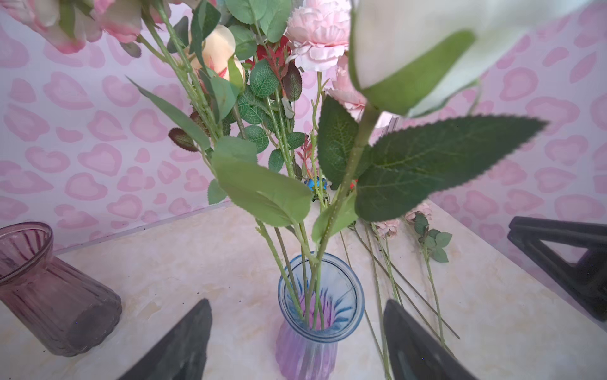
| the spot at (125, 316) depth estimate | 41.5 cm |
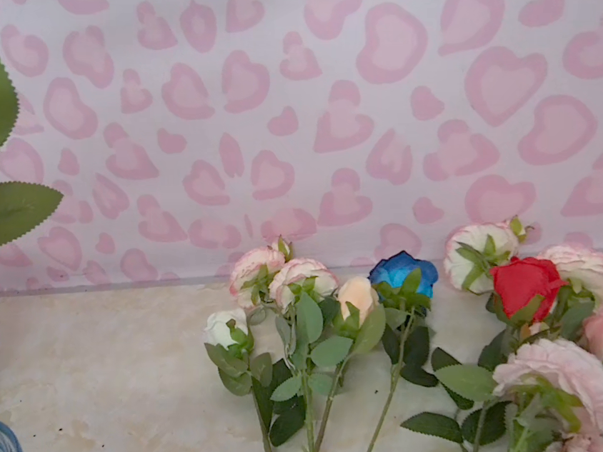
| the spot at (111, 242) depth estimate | 68.9 cm |
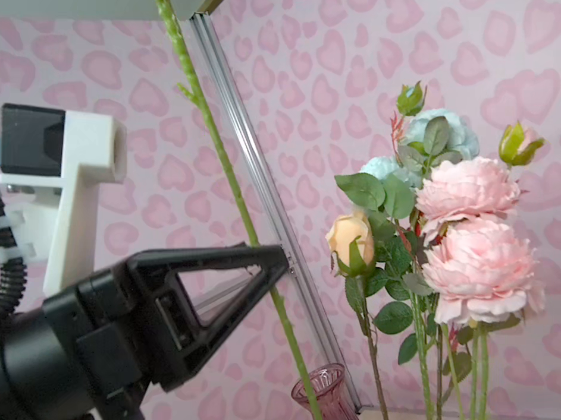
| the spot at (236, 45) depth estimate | 97.8 cm |
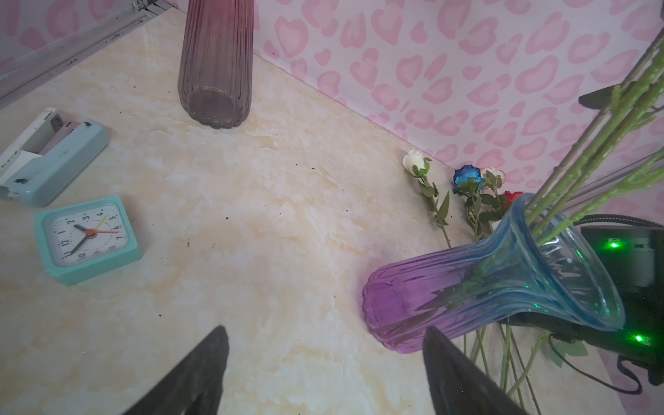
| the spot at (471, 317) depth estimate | 21.6 cm |
